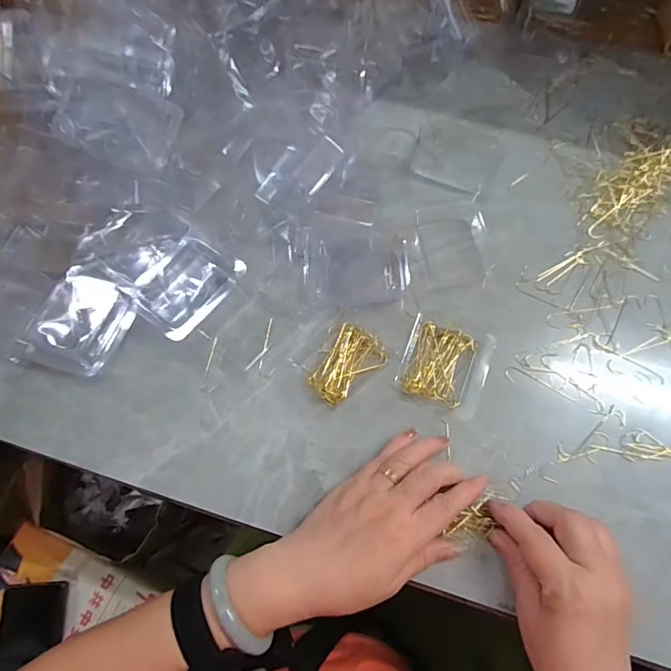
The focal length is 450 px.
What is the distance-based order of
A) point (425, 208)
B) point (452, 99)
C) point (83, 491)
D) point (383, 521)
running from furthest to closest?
point (83, 491), point (452, 99), point (425, 208), point (383, 521)

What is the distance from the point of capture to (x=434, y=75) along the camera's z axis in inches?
20.51

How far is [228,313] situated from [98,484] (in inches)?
17.46

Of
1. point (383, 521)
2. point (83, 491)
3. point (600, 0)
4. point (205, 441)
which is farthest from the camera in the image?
point (83, 491)

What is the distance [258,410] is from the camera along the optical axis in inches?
15.02

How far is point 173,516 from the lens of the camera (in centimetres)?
65.1

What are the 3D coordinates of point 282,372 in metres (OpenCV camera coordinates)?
(-0.045, 0.033, 0.392)

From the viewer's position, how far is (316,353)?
0.40 meters

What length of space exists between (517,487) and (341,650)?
0.697ft

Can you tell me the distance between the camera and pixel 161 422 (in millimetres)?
379

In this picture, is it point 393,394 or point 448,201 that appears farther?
point 448,201

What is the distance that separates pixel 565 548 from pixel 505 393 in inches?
5.01

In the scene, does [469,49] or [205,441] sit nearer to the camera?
[205,441]

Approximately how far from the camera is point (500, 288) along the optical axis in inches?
16.33

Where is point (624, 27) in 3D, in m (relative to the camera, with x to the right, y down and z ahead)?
(0.339, -0.360, 0.545)

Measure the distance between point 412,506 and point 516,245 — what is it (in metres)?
0.26

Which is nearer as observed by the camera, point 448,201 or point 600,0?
point 448,201

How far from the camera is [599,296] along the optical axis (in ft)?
1.33

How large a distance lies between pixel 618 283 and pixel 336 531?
0.33 metres

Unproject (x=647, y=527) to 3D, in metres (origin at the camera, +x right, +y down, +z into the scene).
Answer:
(0.235, 0.145, 0.328)

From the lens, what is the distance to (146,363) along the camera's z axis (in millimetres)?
400

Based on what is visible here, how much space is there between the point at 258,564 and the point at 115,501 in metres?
0.47

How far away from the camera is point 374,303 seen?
41.6 cm
